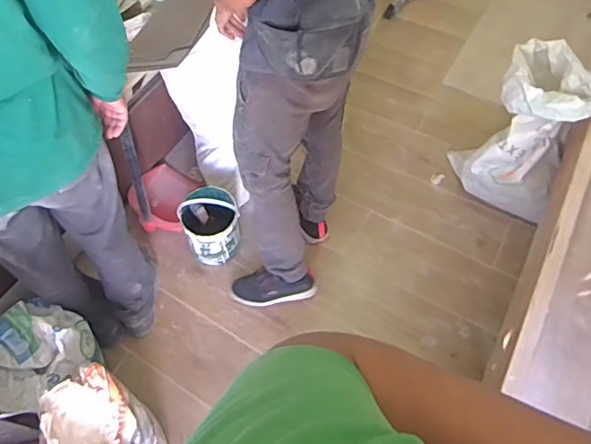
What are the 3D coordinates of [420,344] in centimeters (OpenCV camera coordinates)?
(34.4, 34.1, 154.9)

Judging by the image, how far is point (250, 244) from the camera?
163.1 centimetres

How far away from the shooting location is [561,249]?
4.178 feet

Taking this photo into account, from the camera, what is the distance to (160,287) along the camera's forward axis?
1.579 metres

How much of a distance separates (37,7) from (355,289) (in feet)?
4.070

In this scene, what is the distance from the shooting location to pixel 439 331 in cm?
156.5

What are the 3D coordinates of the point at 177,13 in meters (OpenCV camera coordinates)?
(-0.396, -0.697, 1.609)

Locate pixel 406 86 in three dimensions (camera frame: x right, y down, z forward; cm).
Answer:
(42.3, -53.3, 200.6)

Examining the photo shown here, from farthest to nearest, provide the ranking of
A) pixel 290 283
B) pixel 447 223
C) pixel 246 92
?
1. pixel 447 223
2. pixel 290 283
3. pixel 246 92

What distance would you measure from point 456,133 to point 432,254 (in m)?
0.569

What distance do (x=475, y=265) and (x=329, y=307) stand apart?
451mm

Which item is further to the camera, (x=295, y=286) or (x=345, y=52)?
(x=295, y=286)

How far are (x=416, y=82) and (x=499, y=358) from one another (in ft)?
3.819

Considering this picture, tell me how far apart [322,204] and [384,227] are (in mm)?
247

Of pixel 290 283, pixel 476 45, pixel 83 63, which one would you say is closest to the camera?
pixel 83 63

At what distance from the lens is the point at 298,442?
225 mm

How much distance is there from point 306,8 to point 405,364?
2.134ft

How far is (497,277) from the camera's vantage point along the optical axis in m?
1.593

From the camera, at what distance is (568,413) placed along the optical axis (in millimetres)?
1118

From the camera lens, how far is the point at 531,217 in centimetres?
161.6

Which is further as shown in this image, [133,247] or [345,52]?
[133,247]

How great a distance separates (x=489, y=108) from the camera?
2013mm

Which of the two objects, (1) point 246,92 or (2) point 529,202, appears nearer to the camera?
(1) point 246,92
